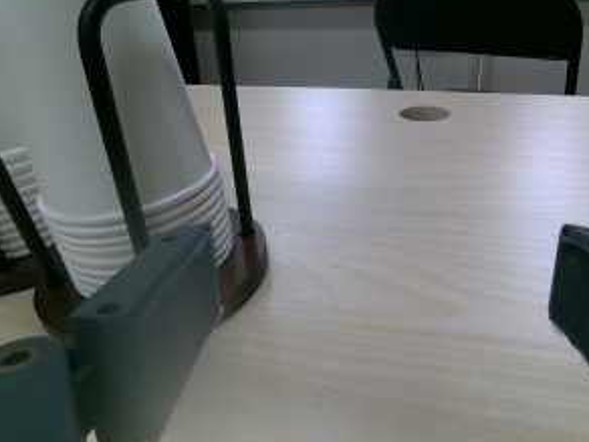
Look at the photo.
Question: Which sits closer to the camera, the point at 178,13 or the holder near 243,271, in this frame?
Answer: holder near 243,271

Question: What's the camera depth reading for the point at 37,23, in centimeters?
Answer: 14.8

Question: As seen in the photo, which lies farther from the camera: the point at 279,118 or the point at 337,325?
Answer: point at 279,118

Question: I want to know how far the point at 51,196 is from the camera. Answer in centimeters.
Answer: 18.0

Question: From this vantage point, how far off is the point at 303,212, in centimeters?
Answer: 27.3

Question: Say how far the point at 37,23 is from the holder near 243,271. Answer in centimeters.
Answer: 12.0

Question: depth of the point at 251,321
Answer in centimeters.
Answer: 19.5

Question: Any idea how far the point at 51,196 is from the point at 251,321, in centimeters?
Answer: 9.3

